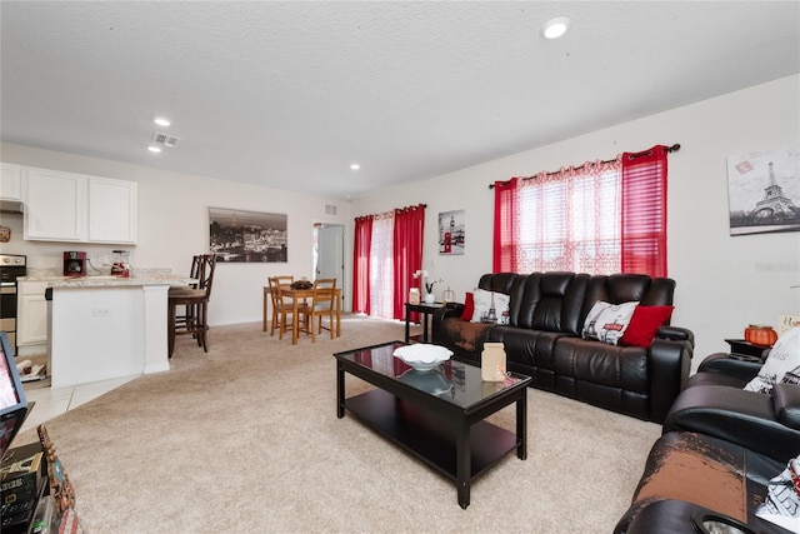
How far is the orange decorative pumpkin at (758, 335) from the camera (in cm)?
202.0
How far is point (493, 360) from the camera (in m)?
1.765
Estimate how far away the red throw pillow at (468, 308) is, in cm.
358.8
